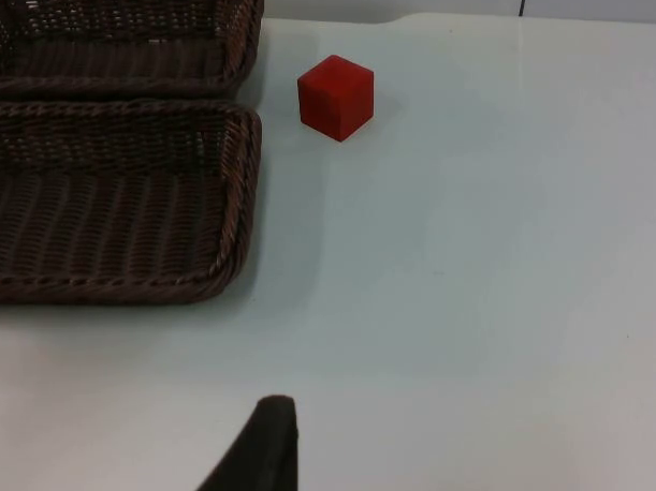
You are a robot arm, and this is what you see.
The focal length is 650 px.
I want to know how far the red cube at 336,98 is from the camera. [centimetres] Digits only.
56.2

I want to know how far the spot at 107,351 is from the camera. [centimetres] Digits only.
45.5

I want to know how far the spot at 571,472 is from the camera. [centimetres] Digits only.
38.9

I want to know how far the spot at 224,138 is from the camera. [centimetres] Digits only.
53.5

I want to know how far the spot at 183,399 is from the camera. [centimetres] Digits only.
42.8

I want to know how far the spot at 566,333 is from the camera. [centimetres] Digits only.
45.4

